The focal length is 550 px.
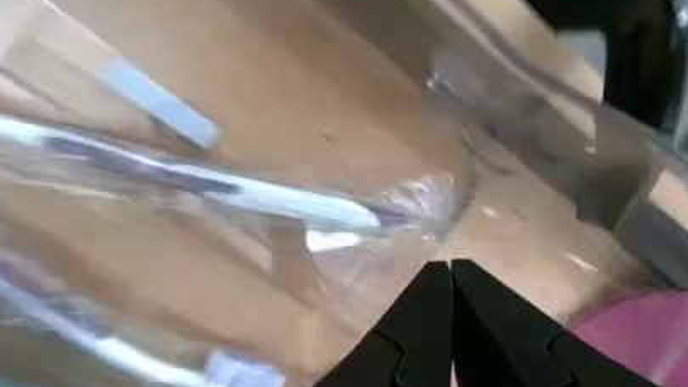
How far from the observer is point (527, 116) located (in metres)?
0.18

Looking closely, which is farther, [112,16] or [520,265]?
[520,265]

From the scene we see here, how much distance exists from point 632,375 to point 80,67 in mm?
171

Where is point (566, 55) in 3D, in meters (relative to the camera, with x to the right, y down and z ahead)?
(0.074, -0.046, 0.175)

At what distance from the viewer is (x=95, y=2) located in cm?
17.2

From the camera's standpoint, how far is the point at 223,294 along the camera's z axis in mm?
193

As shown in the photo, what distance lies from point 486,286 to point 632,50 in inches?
4.48

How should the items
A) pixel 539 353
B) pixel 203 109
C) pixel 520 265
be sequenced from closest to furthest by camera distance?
pixel 539 353, pixel 203 109, pixel 520 265

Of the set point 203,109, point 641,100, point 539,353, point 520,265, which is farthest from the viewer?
point 520,265

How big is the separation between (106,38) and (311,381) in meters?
0.13

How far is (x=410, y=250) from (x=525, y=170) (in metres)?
0.05

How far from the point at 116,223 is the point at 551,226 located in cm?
15.2

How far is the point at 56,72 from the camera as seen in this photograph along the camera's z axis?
175mm

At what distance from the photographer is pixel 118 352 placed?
194 mm

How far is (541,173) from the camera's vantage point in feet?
0.63

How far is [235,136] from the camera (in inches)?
7.36

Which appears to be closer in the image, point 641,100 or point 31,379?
point 641,100

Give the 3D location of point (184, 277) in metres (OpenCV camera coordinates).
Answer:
(-0.052, 0.028, 0.190)

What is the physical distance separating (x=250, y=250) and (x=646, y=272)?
15.7cm

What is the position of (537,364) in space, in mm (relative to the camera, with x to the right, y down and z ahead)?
(23, 20, 64)

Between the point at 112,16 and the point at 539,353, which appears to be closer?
the point at 539,353

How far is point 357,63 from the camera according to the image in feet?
0.61

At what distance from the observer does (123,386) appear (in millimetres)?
198
